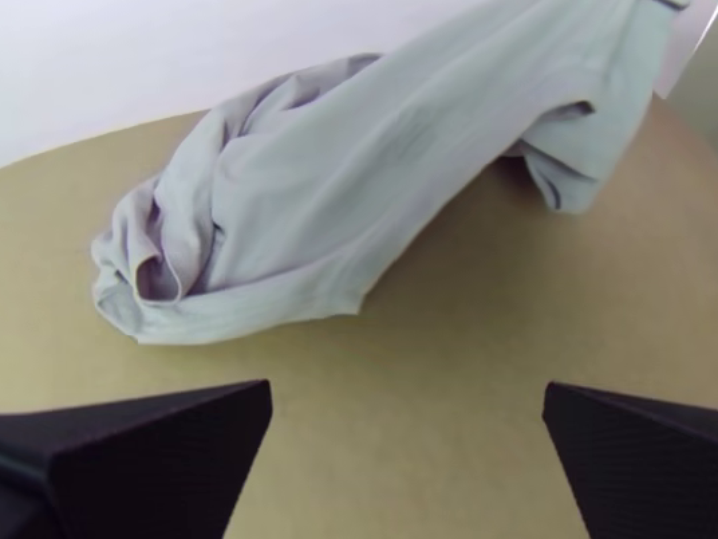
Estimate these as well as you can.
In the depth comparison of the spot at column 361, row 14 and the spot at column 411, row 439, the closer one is the spot at column 411, row 439.
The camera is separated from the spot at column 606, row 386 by 32 centimeters.
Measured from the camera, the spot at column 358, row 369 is 31 centimeters away.
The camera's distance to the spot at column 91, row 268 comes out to 32 centimeters.
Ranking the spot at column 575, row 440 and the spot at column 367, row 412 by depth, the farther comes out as the spot at column 367, row 412.
